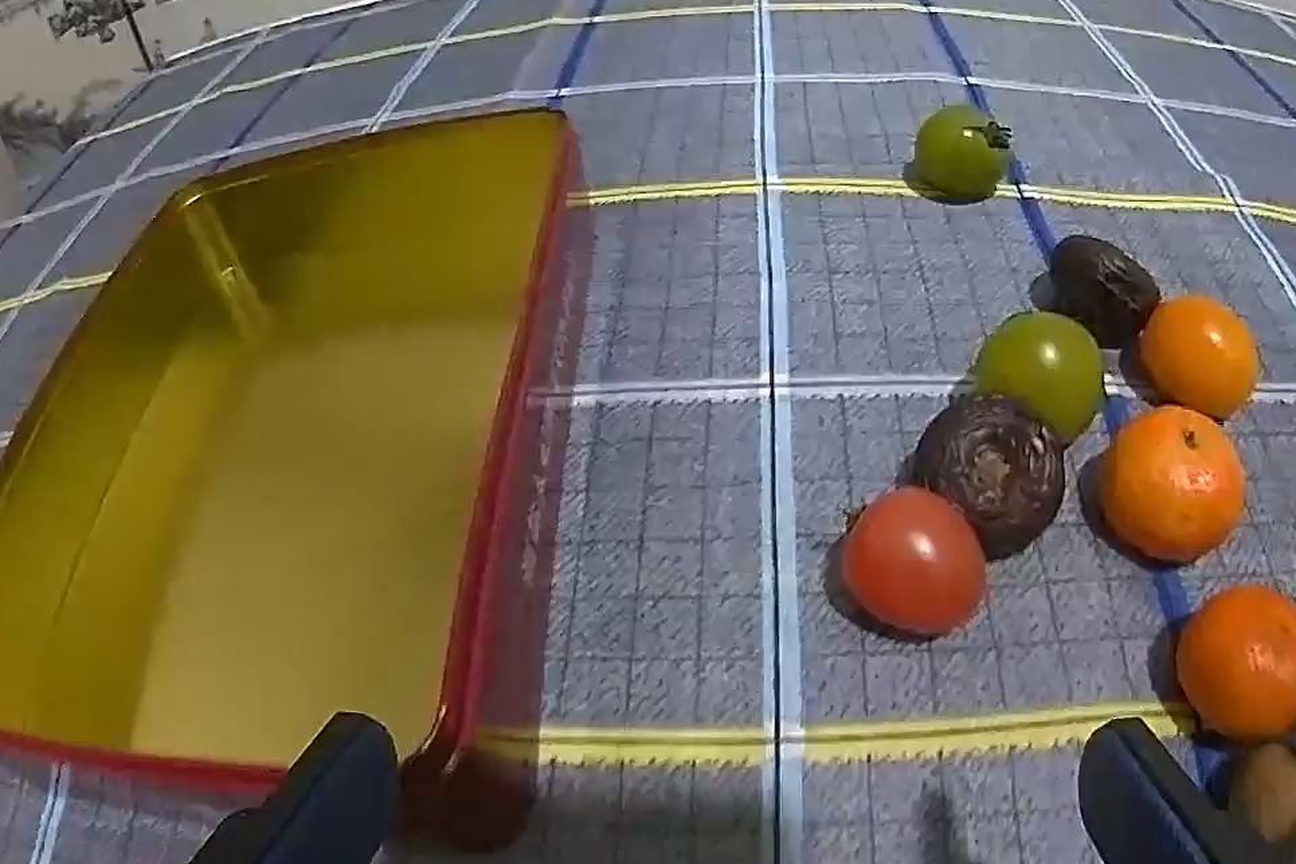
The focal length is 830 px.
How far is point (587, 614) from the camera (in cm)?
20.2
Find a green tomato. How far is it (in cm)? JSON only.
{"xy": [1041, 356], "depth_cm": 20.5}
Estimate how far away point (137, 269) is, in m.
0.246
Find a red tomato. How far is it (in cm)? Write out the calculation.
Pixel: (915, 563)
Opposite edges: (861, 511), (967, 617)
Size in the image = √((967 − 861)² + (617 − 511)²) = 150 px
True size ≈ 3.4 cm
Depth = focal length × true size / size in the image = 830 × 3.4 / 150 = 18.8 cm
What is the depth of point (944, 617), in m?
0.180
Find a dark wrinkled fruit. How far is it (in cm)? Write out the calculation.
Pixel: (989, 453)
Opposite edges: (941, 412), (1050, 524)
Size in the image = √((1050 − 941)² + (524 − 412)²) = 156 px
True size ≈ 3.9 cm
Depth = focal length × true size / size in the image = 830 × 3.9 / 156 = 20.8 cm
